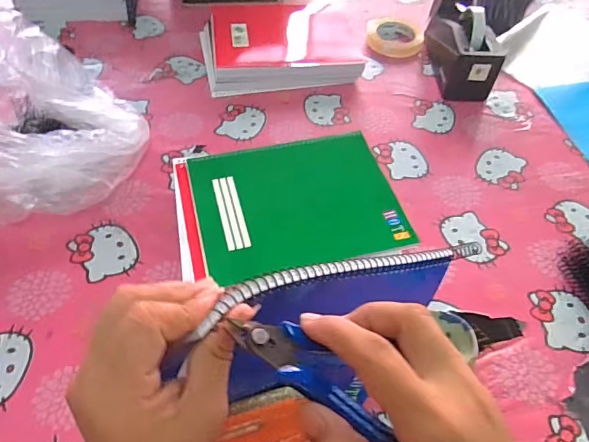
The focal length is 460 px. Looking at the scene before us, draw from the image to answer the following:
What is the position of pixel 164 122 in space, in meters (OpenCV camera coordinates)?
(-0.205, -0.155, 0.720)

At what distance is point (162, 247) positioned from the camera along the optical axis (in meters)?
0.580

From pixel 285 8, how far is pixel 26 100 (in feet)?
1.625

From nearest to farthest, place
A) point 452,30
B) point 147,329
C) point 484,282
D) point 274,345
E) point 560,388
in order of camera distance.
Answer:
point 147,329, point 274,345, point 560,388, point 484,282, point 452,30

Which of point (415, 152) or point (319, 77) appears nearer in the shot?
point (415, 152)

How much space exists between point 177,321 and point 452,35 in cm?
73.5

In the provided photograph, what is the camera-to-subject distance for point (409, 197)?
25.89 inches

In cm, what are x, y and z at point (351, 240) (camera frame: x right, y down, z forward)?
(6.8, 2.3, 55.6)

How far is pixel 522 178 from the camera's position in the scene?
0.691 meters

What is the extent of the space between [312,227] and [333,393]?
354 millimetres

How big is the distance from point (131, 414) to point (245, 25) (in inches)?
30.25

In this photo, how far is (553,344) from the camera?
0.528 meters

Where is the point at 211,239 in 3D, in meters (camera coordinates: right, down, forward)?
(-0.096, 0.021, 0.538)

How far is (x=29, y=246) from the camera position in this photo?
0.572 meters

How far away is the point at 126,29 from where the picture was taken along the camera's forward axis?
0.878m

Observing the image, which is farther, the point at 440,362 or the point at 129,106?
the point at 129,106

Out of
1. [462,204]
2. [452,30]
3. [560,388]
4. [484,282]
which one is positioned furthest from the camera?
[452,30]

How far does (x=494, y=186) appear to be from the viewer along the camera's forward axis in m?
0.679

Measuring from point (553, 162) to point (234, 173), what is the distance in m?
0.497

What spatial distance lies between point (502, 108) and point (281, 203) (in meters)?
0.452

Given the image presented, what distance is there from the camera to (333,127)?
0.735 m

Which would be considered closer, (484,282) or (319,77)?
(484,282)

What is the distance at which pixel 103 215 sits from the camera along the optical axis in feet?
1.986
